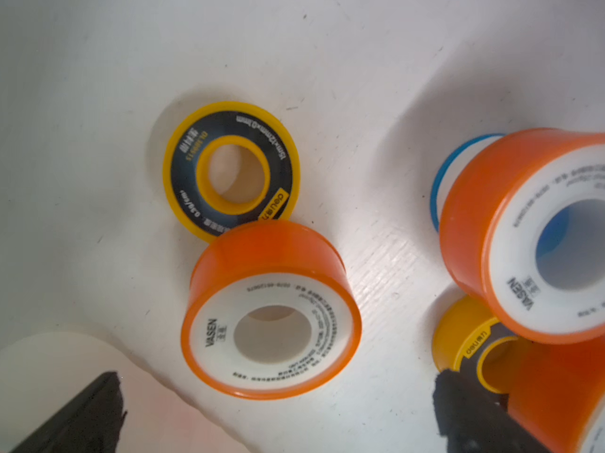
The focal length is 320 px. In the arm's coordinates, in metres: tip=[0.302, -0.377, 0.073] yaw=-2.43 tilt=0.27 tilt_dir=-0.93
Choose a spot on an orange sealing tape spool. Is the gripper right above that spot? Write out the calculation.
Orange sealing tape spool: pixel (261, 351)
Where the gripper would land: (287, 316)
Offset right in the picture ≈ -0.011 m
Offset up in the picture ≈ -0.011 m
Picture right, in the arm's axes = (cos(yaw), sin(yaw)) = (cos(-2.43), sin(-2.43)) = (-0.757, -0.653)
Picture up, in the arm's axes = (-sin(yaw), cos(yaw)) = (0.653, -0.757)
Move = offset right × picture right + offset up × picture up = -0.011 × (-0.757, -0.653) + (-0.011) × (0.653, -0.757) = (0.001, 0.016) m
New position = tip + move = (0.302, -0.377) + (0.001, 0.016) = (0.303, -0.361) m
Length of the move = √(0.001² + 0.016²) = 0.016 m
Lined up (within 0.02 m)? 0.016 < 0.02, so yes
